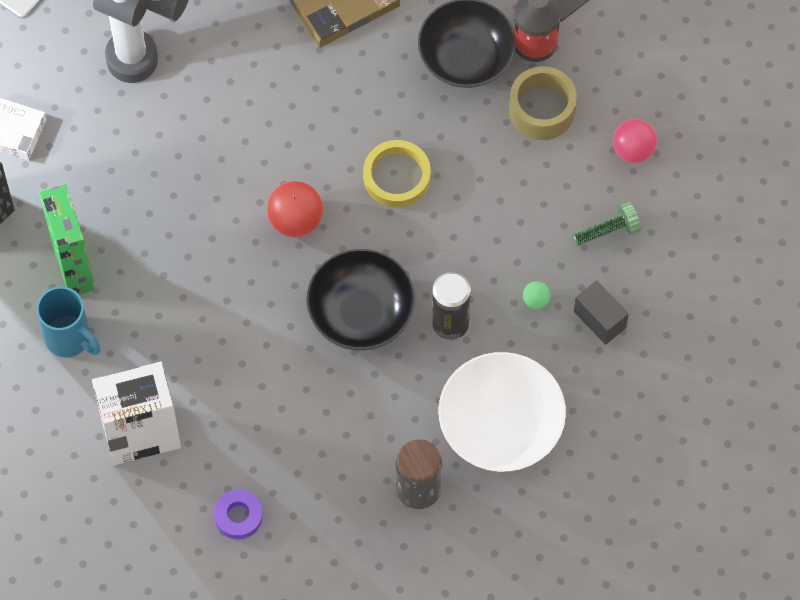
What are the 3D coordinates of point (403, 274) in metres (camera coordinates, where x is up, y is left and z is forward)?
(0.037, -0.005, 4.900)

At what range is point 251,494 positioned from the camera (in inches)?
188.88

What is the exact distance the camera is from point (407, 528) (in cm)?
479.8

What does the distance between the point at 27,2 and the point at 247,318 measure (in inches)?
23.99

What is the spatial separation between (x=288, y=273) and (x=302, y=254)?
3.6 cm

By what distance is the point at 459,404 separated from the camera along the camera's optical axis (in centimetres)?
485.3

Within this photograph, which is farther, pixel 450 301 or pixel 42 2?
pixel 42 2

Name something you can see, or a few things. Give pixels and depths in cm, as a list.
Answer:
- can [451, 305]: 478.4 cm

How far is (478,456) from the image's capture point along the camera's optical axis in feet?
15.820

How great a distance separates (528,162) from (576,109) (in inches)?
4.43

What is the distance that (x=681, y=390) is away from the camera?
487.5cm

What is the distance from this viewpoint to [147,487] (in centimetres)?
482.2

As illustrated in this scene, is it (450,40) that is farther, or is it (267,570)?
(450,40)

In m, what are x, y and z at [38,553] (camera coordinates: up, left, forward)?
(-0.356, 0.508, 4.785)

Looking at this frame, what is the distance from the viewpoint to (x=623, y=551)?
478.4 cm

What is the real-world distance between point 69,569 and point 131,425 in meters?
0.234

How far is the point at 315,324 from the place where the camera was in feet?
15.952
